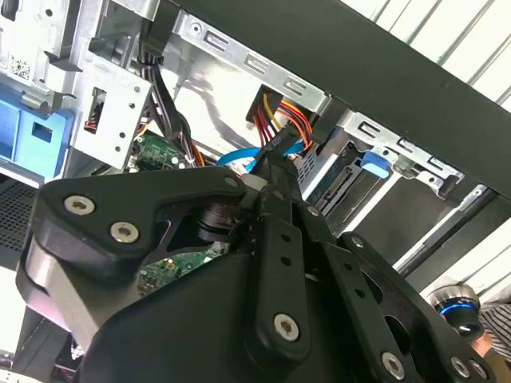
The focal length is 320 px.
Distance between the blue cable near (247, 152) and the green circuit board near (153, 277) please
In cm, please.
I get 30.4 centimeters.
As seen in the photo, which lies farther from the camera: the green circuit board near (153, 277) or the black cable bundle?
Looks like the green circuit board.
